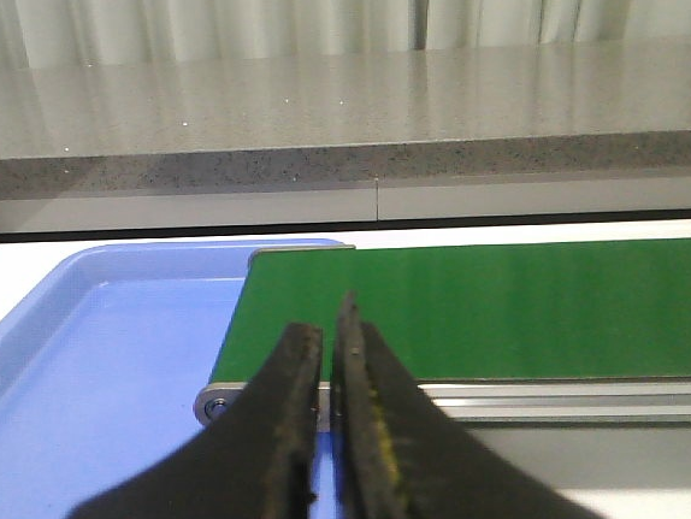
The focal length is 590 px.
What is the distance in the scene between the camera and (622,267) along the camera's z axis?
0.392 m

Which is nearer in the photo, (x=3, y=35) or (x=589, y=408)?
(x=589, y=408)

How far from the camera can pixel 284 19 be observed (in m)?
1.085

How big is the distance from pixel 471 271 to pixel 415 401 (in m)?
0.324

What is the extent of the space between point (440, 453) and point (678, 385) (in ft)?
0.892

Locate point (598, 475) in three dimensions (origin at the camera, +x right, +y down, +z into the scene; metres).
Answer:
(0.137, 0.116, 0.333)

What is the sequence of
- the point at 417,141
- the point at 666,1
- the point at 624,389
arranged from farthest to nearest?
the point at 666,1 → the point at 417,141 → the point at 624,389

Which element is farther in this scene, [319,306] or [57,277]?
[57,277]

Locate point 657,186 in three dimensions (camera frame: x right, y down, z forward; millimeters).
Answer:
(310, -74, 596)

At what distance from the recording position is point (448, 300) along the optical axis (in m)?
0.369

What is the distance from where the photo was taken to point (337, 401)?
0.347 feet

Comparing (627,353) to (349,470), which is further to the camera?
(627,353)

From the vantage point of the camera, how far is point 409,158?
58.6 centimetres

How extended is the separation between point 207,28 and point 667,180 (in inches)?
33.34

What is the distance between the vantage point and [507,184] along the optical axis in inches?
23.55

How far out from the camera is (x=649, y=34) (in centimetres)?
109.6

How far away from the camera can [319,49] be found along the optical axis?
3.618 feet

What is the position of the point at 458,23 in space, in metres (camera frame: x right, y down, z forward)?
(0.211, -0.443, 1.094)

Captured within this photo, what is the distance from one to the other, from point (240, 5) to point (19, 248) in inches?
25.60

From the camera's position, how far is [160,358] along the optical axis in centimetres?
43.6

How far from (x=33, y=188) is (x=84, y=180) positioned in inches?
2.25

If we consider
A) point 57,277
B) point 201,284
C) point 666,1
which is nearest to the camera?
point 57,277

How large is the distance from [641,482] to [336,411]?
0.947 ft
